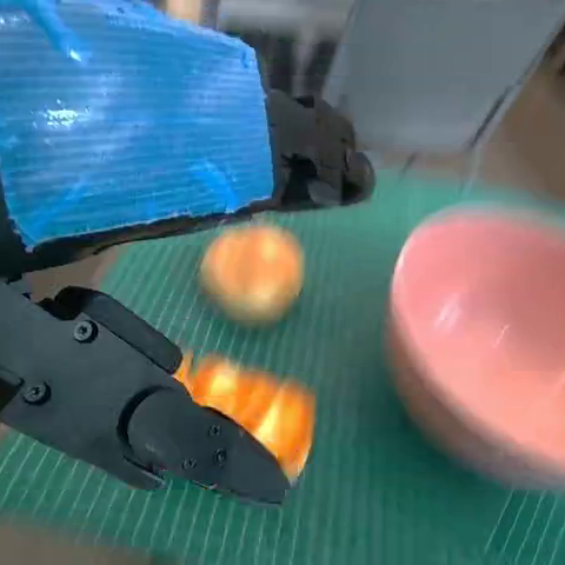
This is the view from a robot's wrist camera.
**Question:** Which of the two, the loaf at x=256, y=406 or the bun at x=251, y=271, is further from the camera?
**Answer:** The bun.

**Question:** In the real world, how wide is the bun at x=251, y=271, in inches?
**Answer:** 3.1 inches.

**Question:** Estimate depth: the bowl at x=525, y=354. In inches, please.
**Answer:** 13.6 inches.

